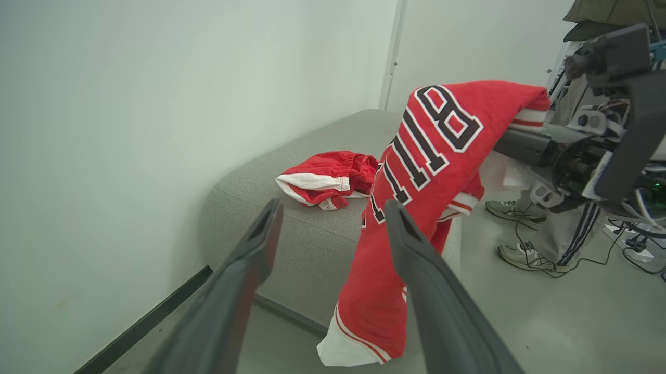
How far off is the surface at (322, 139) from the surface at (583, 303) in centimeters? Answer: They're about 105.5 cm apart.
Order the surface at (434, 275) and the surface at (154, 319) by distance to the camera: which is closest? Answer: The surface at (434, 275) is closest.
In the actual world, the surface at (154, 319) is how far from the surface at (434, 275) in centimeters? Answer: They're about 73.6 cm apart.
Need depth of the surface at (161, 235) from the camera. I need it in centimeters. Answer: It's 54.3 cm away.
